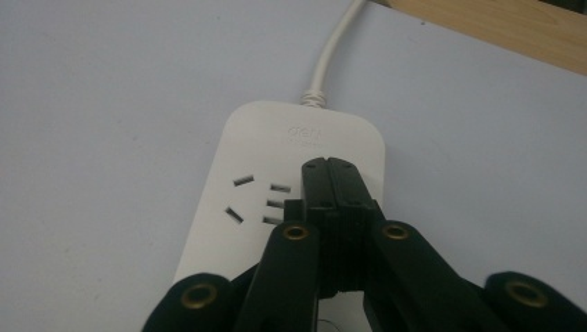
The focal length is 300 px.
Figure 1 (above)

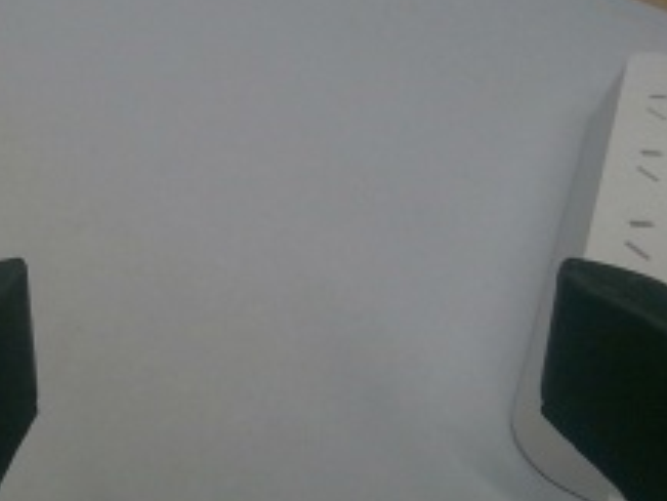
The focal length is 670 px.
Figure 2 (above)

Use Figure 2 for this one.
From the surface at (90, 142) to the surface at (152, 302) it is 83 millimeters.
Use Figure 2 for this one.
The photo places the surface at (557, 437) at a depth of 178 millimeters.
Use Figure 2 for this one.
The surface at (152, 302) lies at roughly 199 millimeters from the camera.
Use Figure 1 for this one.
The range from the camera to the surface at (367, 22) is 196 millimeters.
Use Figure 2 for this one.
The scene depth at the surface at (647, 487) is 86 millimeters.
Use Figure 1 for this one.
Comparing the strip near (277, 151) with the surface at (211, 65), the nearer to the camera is the strip near (277, 151).
